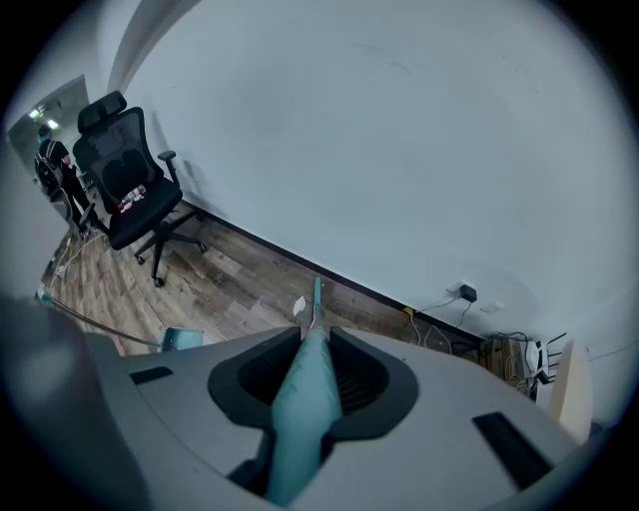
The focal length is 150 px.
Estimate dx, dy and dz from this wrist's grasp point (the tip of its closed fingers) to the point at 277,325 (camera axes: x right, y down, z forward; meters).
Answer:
(-0.211, 0.316, 0.611)

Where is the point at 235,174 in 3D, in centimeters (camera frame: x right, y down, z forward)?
(-40.2, -38.4, 61.5)

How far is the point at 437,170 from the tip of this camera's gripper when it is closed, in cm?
44.4

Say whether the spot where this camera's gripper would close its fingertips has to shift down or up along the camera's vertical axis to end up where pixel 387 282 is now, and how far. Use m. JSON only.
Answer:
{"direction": "down", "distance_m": 0.090}

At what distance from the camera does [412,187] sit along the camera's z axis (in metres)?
0.36

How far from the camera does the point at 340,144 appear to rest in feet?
1.18

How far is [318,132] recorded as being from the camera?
1.167 ft

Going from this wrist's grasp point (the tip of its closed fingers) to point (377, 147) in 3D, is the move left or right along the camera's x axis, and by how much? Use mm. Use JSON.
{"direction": "right", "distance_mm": 157}

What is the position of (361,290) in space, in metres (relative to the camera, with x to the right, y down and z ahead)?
(0.249, 0.214, 0.848)

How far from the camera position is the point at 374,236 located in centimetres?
54.2

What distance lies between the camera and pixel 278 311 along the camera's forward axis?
2.489ft

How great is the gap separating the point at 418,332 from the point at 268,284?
0.95 m

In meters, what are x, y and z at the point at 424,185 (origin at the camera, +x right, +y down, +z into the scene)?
(0.283, -0.186, 0.335)

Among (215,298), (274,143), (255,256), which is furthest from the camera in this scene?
(255,256)

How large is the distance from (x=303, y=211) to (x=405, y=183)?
398 millimetres

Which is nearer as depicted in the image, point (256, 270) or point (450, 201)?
point (450, 201)

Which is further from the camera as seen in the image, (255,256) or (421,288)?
(255,256)

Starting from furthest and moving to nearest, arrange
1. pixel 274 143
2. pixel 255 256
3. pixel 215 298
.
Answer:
pixel 255 256
pixel 215 298
pixel 274 143

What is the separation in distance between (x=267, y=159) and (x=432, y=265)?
0.75 metres

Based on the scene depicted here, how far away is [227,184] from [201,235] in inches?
22.31

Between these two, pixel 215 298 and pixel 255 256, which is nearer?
pixel 215 298

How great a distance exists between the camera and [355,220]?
1.736 ft

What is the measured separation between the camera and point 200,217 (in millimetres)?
1069

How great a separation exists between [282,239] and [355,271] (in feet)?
1.47

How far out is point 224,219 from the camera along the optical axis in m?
1.00

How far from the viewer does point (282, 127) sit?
37.8 centimetres

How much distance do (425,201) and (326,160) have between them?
31.3 cm
